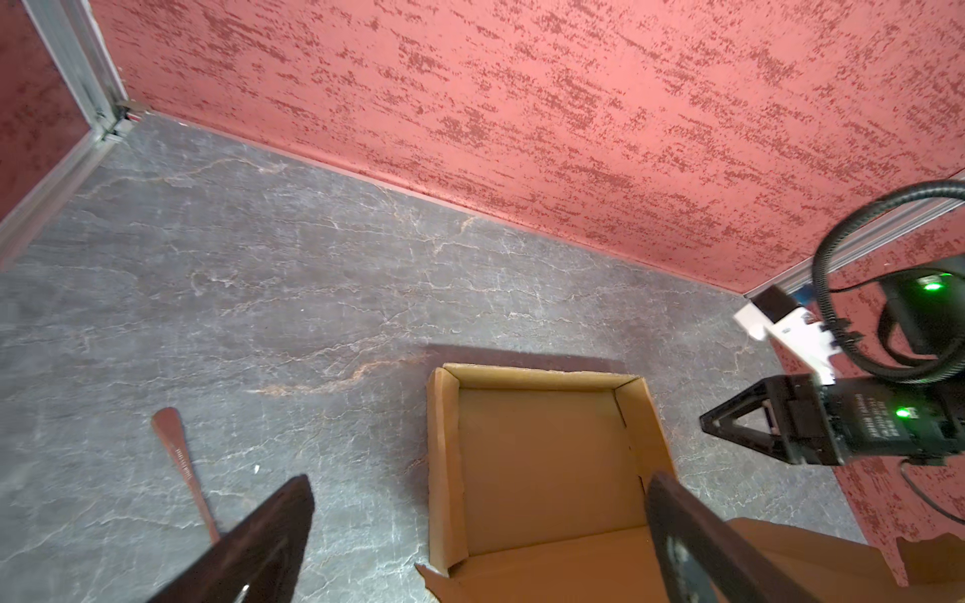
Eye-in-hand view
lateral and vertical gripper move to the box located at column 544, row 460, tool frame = Right by 7.6 cm / down by 25.0 cm
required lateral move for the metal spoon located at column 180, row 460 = Left
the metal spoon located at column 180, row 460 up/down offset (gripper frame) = Down by 14.7 cm
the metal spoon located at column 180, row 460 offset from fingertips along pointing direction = 12.9 cm
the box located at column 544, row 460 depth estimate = 39.9 cm
